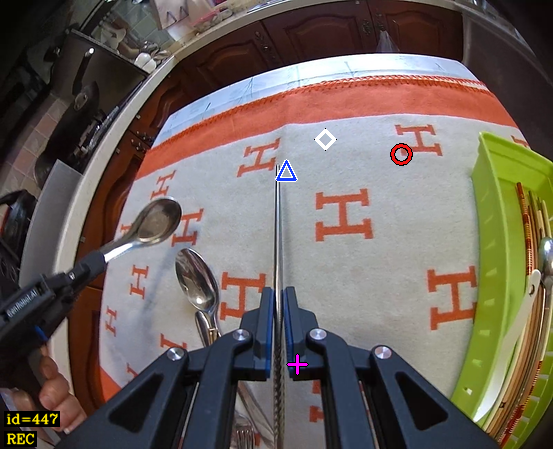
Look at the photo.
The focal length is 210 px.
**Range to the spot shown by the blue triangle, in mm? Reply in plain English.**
I'd estimate 202mm.

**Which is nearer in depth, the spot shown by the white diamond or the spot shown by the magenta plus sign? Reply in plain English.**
I'd say the spot shown by the magenta plus sign.

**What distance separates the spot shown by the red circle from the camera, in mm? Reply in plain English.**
161mm from the camera.

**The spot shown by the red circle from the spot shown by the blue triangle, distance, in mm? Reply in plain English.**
About 114mm.

